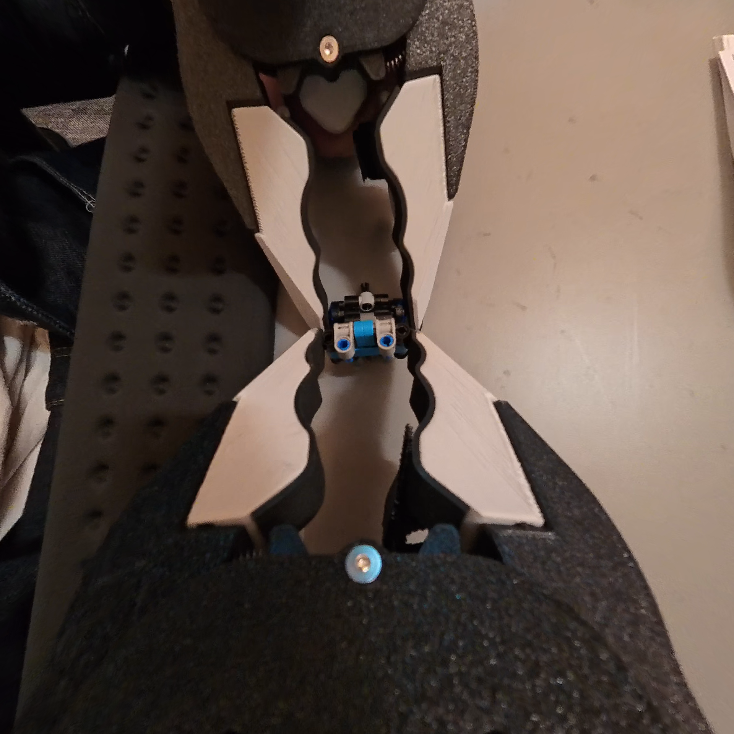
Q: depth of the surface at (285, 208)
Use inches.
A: 5 inches.
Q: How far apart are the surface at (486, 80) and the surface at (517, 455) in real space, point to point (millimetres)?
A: 239 millimetres.
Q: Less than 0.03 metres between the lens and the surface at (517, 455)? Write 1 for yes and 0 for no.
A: 0
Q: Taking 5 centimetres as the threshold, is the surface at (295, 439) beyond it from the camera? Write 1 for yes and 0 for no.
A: 1
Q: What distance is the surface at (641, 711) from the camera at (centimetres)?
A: 4 centimetres.
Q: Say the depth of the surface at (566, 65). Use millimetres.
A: 192 millimetres.
